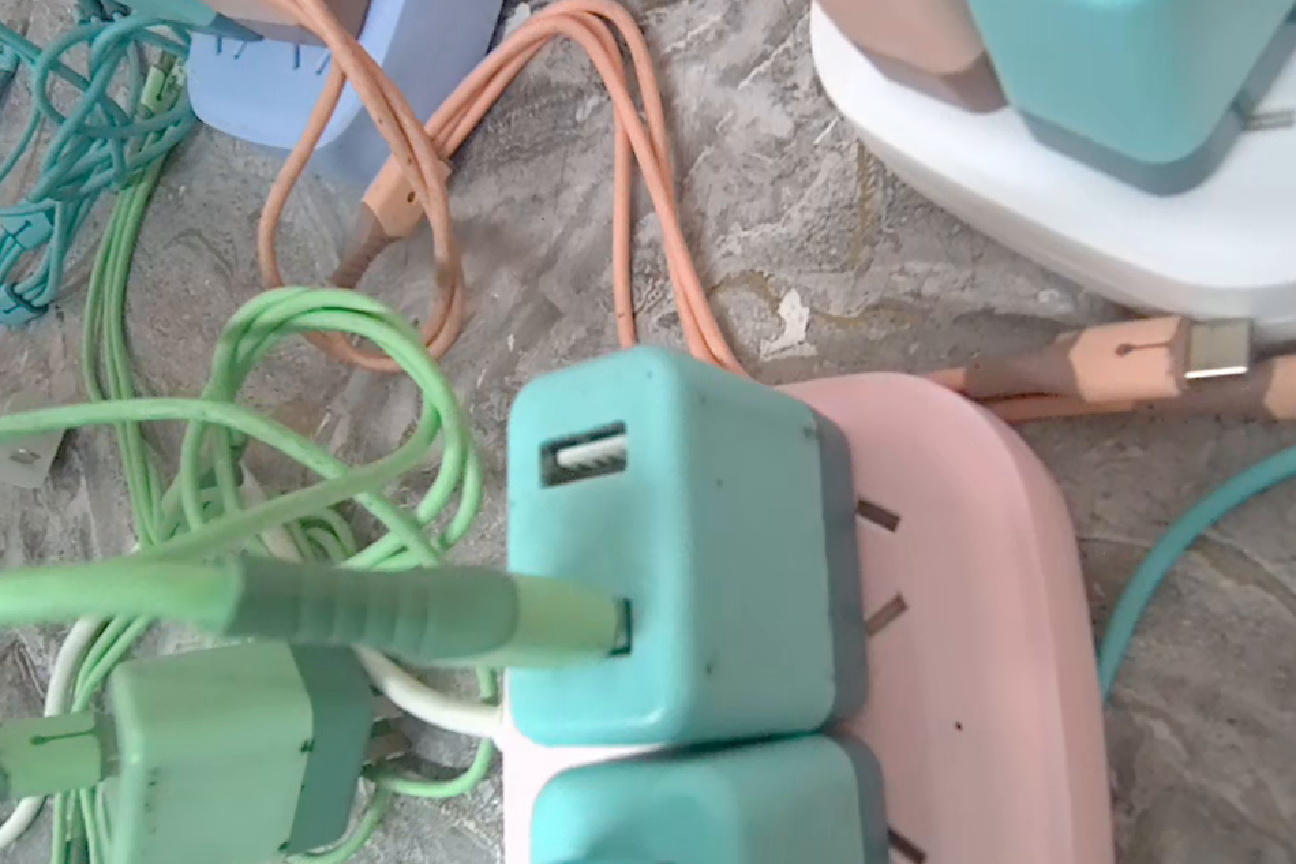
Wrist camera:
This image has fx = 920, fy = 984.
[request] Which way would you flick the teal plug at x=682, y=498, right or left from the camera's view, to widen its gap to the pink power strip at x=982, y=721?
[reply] left
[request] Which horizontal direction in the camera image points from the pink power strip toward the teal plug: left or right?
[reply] left
